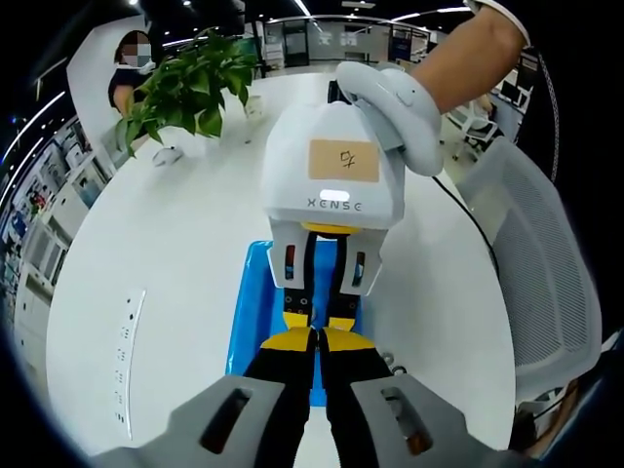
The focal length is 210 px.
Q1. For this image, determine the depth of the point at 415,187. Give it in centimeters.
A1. 35.6 centimeters

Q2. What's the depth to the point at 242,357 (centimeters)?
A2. 16.9 centimeters

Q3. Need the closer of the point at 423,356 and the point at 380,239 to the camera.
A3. the point at 380,239

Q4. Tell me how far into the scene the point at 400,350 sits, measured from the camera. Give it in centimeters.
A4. 19.5 centimeters

